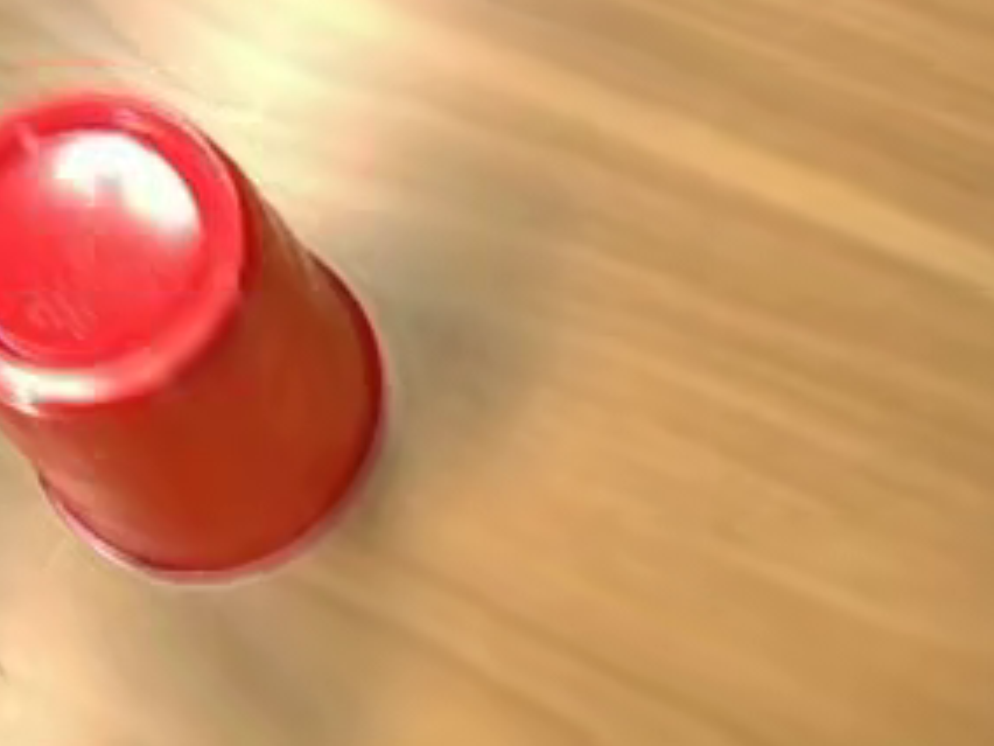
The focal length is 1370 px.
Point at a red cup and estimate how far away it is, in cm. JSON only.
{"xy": [180, 369], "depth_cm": 24.6}
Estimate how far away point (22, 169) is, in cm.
25.4
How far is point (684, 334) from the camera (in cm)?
36.1
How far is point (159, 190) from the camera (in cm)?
25.2
